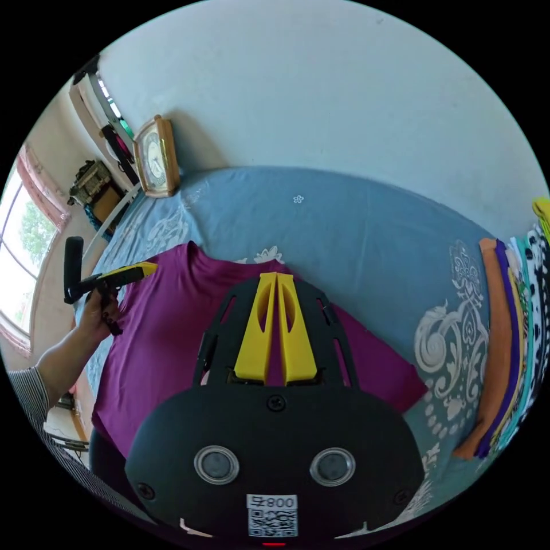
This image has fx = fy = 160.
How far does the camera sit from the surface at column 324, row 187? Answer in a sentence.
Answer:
I'd say 48.6cm.
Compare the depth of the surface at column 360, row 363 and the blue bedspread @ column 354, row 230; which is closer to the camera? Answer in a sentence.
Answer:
The surface at column 360, row 363 is closer.
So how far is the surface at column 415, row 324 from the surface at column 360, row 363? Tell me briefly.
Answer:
Best guess: 15.6cm.
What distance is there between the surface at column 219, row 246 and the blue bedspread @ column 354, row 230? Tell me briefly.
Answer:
Just about 40.4cm.
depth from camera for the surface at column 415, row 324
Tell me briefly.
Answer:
About 26.7cm.
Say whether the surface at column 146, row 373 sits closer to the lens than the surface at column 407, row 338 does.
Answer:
No.
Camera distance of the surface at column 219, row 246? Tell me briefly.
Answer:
Roughly 48.3cm.
